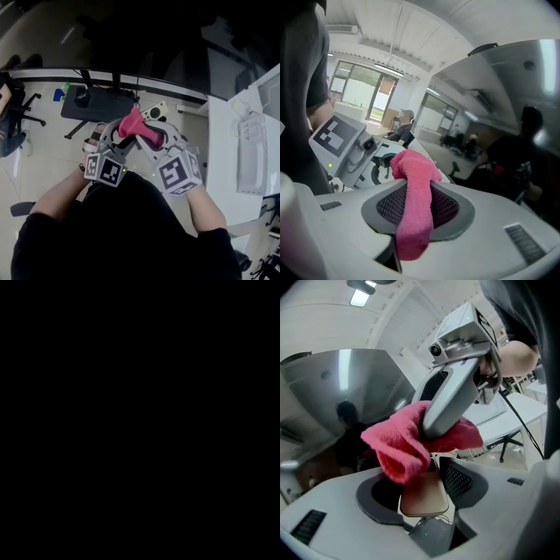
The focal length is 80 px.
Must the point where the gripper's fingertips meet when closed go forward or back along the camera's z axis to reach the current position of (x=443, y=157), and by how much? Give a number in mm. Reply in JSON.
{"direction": "forward", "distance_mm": 283}

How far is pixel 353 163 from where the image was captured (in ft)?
0.33

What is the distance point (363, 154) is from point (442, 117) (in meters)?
0.45

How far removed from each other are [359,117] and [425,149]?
12.675ft

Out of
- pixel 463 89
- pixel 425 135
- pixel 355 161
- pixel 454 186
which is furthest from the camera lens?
pixel 425 135

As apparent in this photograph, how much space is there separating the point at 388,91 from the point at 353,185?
3978mm

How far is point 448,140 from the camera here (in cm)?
38.7

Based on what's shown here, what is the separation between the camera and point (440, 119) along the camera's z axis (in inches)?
19.18

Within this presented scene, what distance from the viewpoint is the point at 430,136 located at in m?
0.54

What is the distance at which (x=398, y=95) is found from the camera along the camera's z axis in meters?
3.29

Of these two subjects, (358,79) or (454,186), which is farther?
(358,79)

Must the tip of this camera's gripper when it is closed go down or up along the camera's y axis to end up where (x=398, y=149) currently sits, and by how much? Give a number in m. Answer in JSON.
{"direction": "up", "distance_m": 0.032}

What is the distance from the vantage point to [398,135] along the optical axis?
1.31 metres

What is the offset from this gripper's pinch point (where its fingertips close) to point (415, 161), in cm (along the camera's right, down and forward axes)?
(0.1, -2.3, 0.2)

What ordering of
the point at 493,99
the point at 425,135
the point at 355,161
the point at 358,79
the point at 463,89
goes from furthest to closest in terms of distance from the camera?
1. the point at 358,79
2. the point at 425,135
3. the point at 463,89
4. the point at 493,99
5. the point at 355,161

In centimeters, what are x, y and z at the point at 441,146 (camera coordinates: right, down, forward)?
(11.0, 3.6, 42.4)

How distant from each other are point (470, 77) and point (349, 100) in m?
4.47

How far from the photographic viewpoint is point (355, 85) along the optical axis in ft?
8.58

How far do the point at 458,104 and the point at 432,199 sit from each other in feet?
1.42

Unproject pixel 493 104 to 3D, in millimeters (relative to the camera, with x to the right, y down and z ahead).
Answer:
(260, -125, 223)

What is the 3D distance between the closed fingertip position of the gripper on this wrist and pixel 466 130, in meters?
0.30

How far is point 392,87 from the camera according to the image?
10.247 feet

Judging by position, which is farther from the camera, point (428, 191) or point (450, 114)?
point (450, 114)

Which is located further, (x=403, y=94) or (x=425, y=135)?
(x=403, y=94)

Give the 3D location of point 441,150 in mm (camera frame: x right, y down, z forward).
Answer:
(109, 53, 417)

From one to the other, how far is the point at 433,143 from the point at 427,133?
0.395ft

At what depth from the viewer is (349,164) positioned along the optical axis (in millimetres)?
99
